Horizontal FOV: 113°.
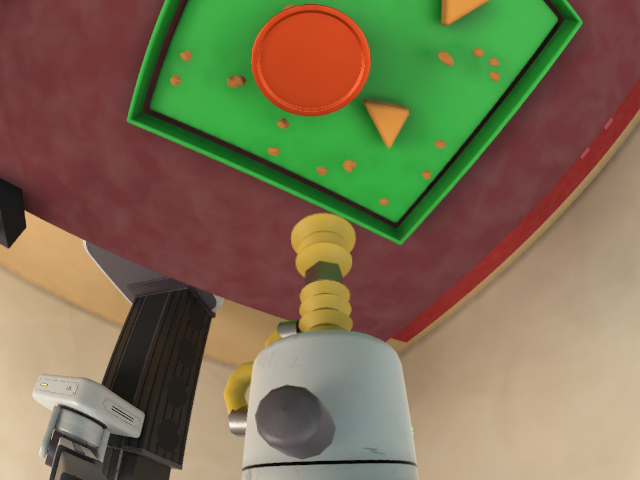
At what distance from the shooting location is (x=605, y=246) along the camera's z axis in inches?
40.07

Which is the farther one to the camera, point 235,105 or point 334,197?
point 334,197

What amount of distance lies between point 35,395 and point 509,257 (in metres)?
2.055

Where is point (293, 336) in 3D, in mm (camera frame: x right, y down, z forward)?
(-6, 22, 71)

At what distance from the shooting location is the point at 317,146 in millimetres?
337

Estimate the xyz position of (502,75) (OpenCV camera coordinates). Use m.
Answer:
(0.195, -0.175, 0.276)

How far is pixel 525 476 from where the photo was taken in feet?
2.975

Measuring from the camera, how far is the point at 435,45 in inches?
10.35

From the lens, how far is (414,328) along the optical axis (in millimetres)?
1821

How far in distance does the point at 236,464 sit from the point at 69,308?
4.892 ft

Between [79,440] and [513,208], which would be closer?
[513,208]

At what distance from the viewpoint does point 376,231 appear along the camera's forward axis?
390mm

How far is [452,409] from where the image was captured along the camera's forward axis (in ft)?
4.759

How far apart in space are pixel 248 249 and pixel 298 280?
0.307 ft

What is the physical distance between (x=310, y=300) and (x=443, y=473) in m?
1.789

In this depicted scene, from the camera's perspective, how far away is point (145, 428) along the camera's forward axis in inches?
29.38

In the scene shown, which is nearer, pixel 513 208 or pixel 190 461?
pixel 513 208

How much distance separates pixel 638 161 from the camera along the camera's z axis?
3.026 feet

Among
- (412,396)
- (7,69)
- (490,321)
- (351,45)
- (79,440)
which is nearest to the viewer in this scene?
(351,45)

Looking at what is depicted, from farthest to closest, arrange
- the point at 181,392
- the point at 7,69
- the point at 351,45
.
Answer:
the point at 181,392
the point at 7,69
the point at 351,45

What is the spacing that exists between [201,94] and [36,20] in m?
0.257

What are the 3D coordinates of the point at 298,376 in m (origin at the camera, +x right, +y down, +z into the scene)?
(-0.004, 0.028, 0.062)

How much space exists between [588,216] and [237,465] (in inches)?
92.88
